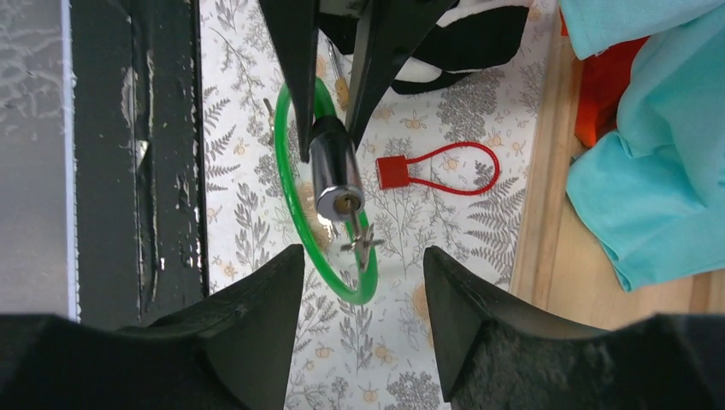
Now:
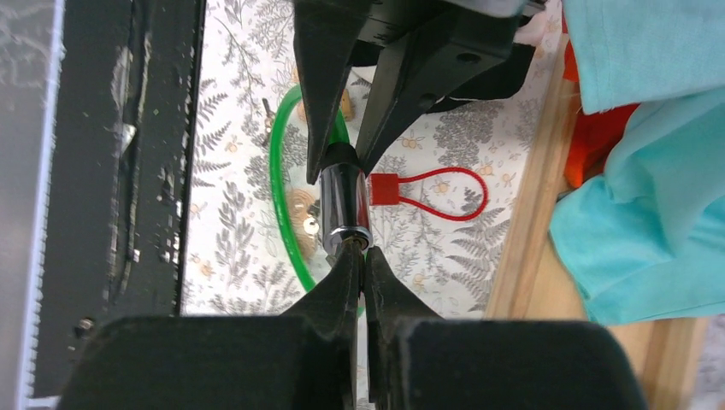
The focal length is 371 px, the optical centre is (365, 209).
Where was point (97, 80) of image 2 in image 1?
[108, 102]
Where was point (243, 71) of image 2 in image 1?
[242, 75]
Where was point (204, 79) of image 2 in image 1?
[206, 88]
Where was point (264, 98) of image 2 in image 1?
[265, 98]
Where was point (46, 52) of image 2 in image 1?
[59, 82]
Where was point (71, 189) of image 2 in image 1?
[95, 207]
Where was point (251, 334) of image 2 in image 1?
on the gripper
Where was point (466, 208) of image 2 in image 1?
[478, 182]
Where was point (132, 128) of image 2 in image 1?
[144, 143]
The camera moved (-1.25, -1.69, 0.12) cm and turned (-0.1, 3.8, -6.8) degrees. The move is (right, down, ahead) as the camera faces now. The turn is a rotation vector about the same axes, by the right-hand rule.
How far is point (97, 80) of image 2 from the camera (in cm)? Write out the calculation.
Match in image 1: (108, 102)
Lens distortion: small
With the camera's turn undone = (108, 102) rotated by (0.1, -3.8, 6.8) degrees = (85, 63)
Disparity in y = 63 - 80 = -17 px
Pixels from centre = 63 - 209 = -146 px
Depth = (focal length * move down - pixels from centre * move ahead) / disparity = (371 * (-1.69) - (-146) * 0.12) / (-17) = (-626.99 - (-17.52)) / (-17) = -609.47 / (-17) = 35.9 cm
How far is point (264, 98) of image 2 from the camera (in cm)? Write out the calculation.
Match in image 1: (265, 98)
Lens distortion: small
With the camera's turn undone = (265, 98) rotated by (0.1, -3.8, 6.8) degrees = (252, 82)
Disparity in y = 82 - 98 = -16 px
Pixels from centre = 82 - 209 = -127 px
Depth = (focal length * move down - pixels from centre * move ahead) / disparity = (371 * (-1.69) - (-127) * 0.12) / (-16) = (-626.99 - (-15.24)) / (-16) = -611.75 / (-16) = 38.2 cm
